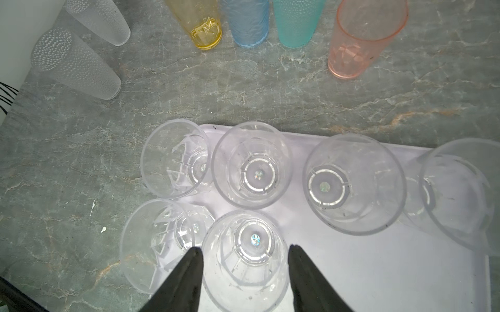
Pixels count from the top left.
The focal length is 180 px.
### If a pan meant to centre the frosted colourless plastic tumbler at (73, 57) went the right way but far too far, which edge of the view would the frosted colourless plastic tumbler drift toward, right or left?
right

### Which vertical rule-of-thirds line is the frosted colourless plastic tumbler nearer to: left or right?
left

